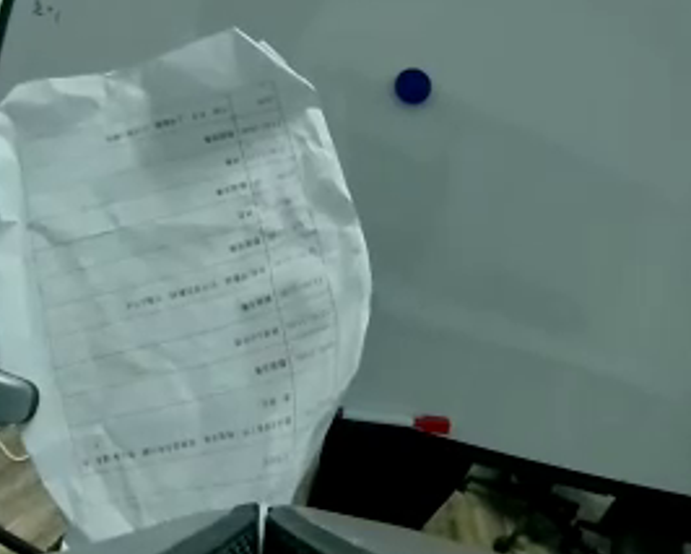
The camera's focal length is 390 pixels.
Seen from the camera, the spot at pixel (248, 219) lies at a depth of 0.191m.
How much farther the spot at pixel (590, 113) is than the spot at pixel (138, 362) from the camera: 0.175m.
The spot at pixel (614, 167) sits 0.352m from the camera.
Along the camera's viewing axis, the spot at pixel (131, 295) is 0.173m out.
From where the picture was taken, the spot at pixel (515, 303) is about 0.369m away.
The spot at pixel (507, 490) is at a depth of 2.133m.
